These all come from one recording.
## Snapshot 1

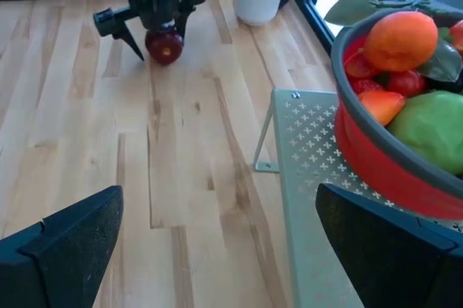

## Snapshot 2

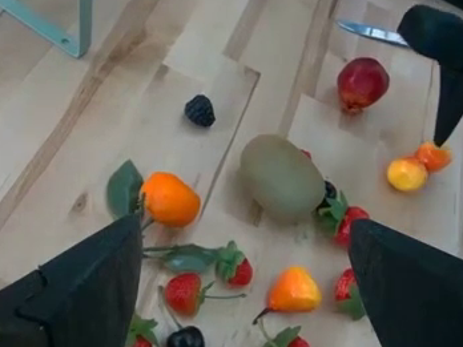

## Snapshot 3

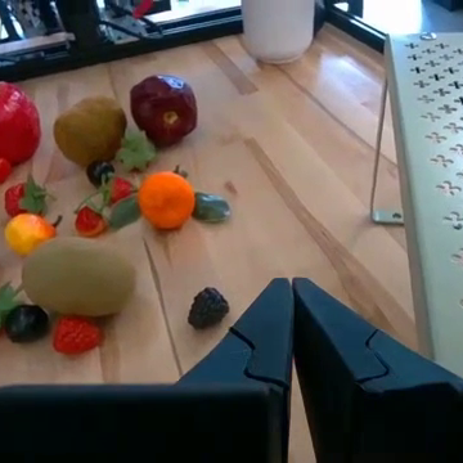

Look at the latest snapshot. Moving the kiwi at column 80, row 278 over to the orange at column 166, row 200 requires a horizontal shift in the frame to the right.
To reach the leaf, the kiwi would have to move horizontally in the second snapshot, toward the left.
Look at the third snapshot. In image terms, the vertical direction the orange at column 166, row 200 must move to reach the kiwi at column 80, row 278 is down.
